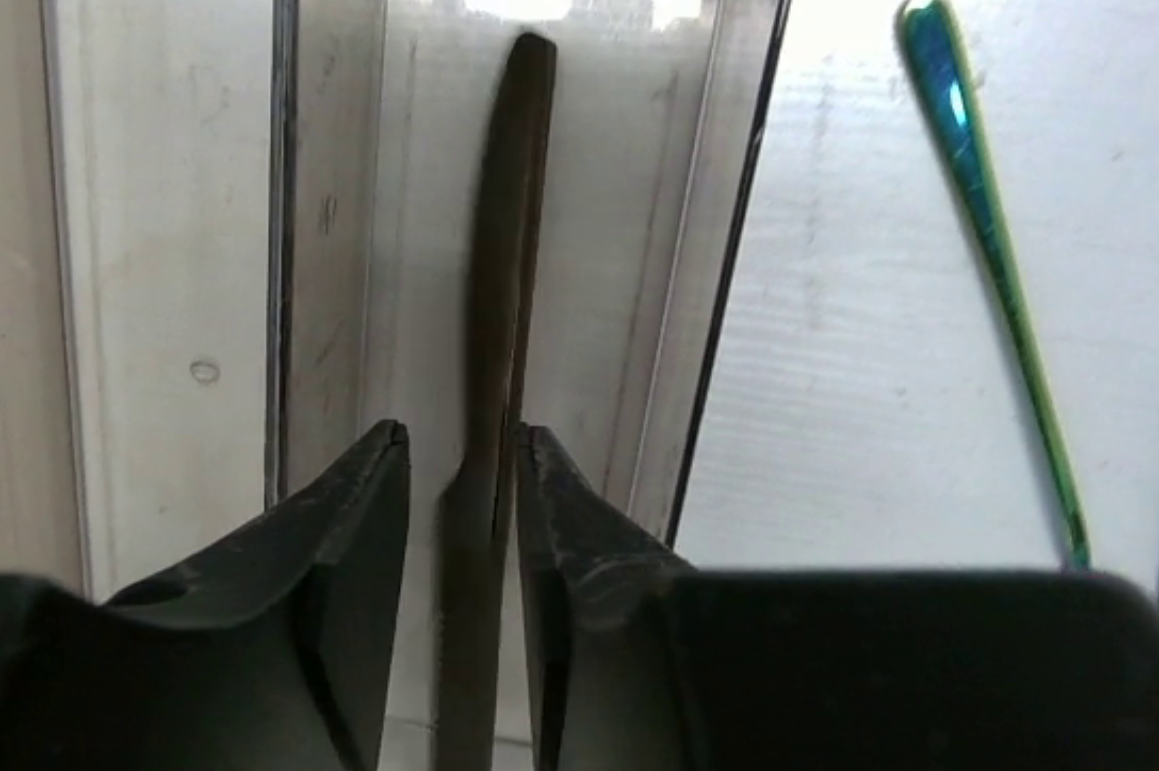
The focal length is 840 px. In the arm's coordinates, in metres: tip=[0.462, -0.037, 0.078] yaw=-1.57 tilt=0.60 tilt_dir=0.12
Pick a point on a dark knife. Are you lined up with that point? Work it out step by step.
Dark knife: at (512, 214)
Where the gripper would land, going straight down: (491, 348)
Gap right in the picture ~ 0.005 m
Gap up in the picture ~ 0.033 m
Picture right, in the arm's axes = (cos(yaw), sin(yaw)) = (cos(-1.57), sin(-1.57)) = (0.001, -1.000)
Picture up, in the arm's axes = (-sin(yaw), cos(yaw)) = (1.000, 0.001)
Move = gap right * picture right + gap up * picture up = 0.005 * (0.001, -1.000) + 0.033 * (1.000, 0.001) = (0.033, -0.005) m
New position = tip + move = (0.462, -0.037) + (0.033, -0.005) = (0.495, -0.042) m
Length of the move = sqrt(0.033**2 + (-0.005)**2) = 0.033 m
Lined up (within 0.02 m)? 0.033 >= 0.02, so no
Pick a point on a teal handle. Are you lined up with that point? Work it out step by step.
Teal handle: at (989, 233)
Where the gripper would land, going straight down: (491, 348)
Gap right in the picture ~ 0.113 m
Gap up in the picture ~ 0.031 m
Picture right, in the arm's axes = (cos(yaw), sin(yaw)) = (cos(-1.57), sin(-1.57)) = (0.001, -1.000)
Picture up, in the arm's axes = (-sin(yaw), cos(yaw)) = (1.000, 0.001)
Move = gap right * picture right + gap up * picture up = 0.113 * (0.001, -1.000) + 0.031 * (1.000, 0.001) = (0.031, -0.113) m
New position = tip + move = (0.462, -0.037) + (0.031, -0.113) = (0.493, -0.150) m
Length of the move = sqrt(0.031**2 + (-0.113)**2) = 0.117 m
Lined up (within 0.02 m)? 0.117 >= 0.02, so no
